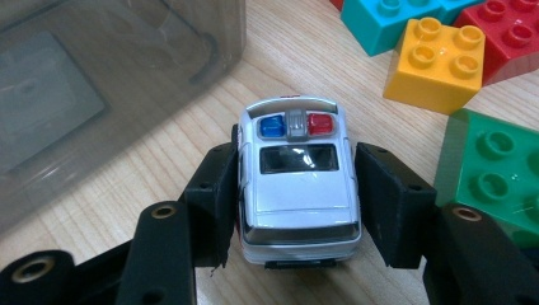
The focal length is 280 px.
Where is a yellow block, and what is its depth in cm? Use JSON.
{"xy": [436, 62], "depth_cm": 11.1}
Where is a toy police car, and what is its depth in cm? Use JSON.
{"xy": [296, 177], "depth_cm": 7.5}
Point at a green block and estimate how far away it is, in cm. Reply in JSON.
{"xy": [493, 172], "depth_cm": 8.6}
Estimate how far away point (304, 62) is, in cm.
13.8
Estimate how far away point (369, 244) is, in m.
0.101
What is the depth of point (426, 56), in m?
0.114
